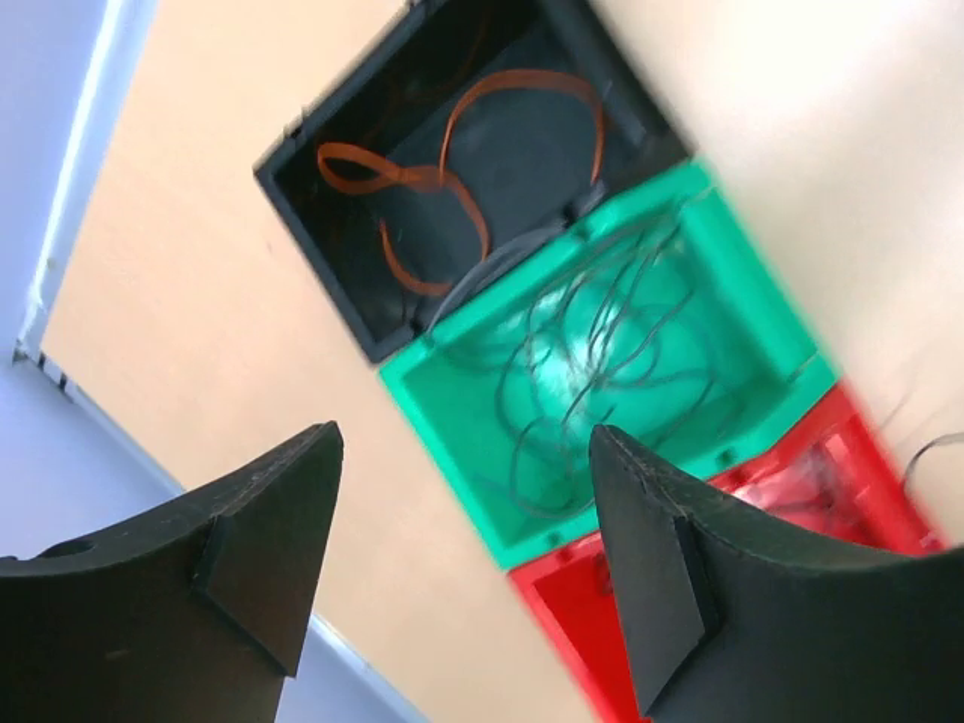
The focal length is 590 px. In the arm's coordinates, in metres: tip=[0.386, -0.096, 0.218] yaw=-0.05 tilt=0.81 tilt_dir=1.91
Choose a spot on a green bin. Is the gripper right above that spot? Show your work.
Green bin: pixel (603, 363)
Spot straight below the gripper: (607, 349)
Gap right in the picture ≈ -0.003 m
Gap up in the picture ≈ -0.008 m
Picture right, in the arm's axes = (cos(yaw), sin(yaw)) = (cos(-0.05), sin(-0.05)) = (0.999, -0.050)
Picture up, in the arm's axes = (-sin(yaw), cos(yaw)) = (0.050, 0.999)
Move = gap right × picture right + gap up × picture up = -0.003 × (0.999, -0.050) + (-0.008) × (0.050, 0.999) = (-0.003, -0.008) m
Goal = tip + move = (0.386, -0.096) + (-0.003, -0.008) = (0.383, -0.104) m
Distance to move = √((-0.003)² + (-0.008)²) = 0.009 m
Lined up (within 0.02 m)? 0.009 < 0.02, so yes
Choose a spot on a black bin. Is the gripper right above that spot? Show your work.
Black bin: pixel (454, 167)
Spot straight below the gripper: (607, 349)
Gap right in the picture ≈ -0.090 m
Gap up in the picture ≈ 0.103 m
Picture right, in the arm's axes = (cos(yaw), sin(yaw)) = (cos(-0.05), sin(-0.05)) = (0.999, -0.050)
Picture up, in the arm's axes = (-sin(yaw), cos(yaw)) = (0.050, 0.999)
Move = gap right × picture right + gap up × picture up = -0.090 × (0.999, -0.050) + 0.103 × (0.050, 0.999) = (-0.085, 0.107) m
Goal = tip + move = (0.386, -0.096) + (-0.085, 0.107) = (0.301, 0.011) m
Distance to move = √((-0.085)² + 0.107²) = 0.137 m
Lined up (within 0.02 m)? 0.137 ≥ 0.02, so no
